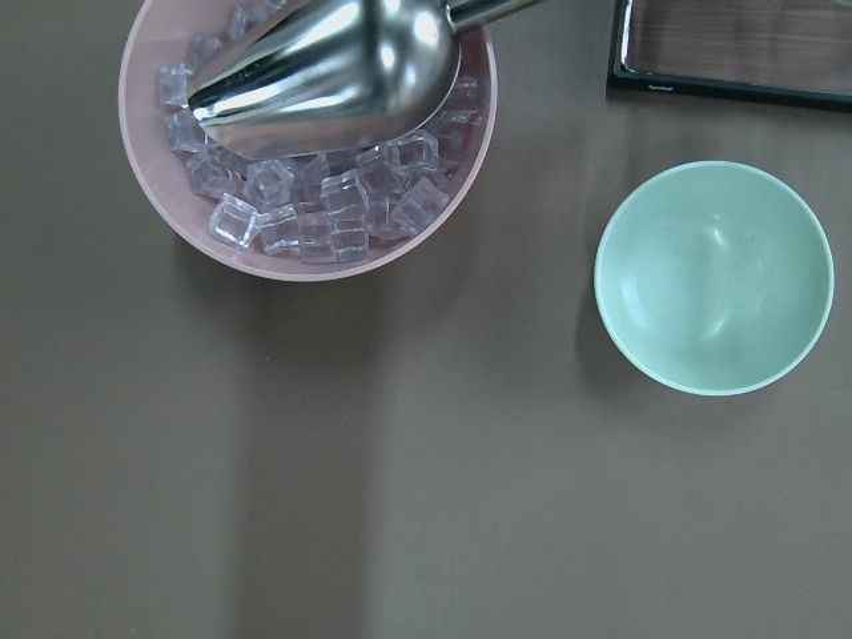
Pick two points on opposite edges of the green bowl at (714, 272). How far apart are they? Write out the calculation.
True span ≈ 13.6 cm
Opposite edges: (713, 161), (713, 394)
Span in the image = 394 - 161 = 233 px
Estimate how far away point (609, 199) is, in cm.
41.7
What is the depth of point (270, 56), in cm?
32.2
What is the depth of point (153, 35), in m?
0.338
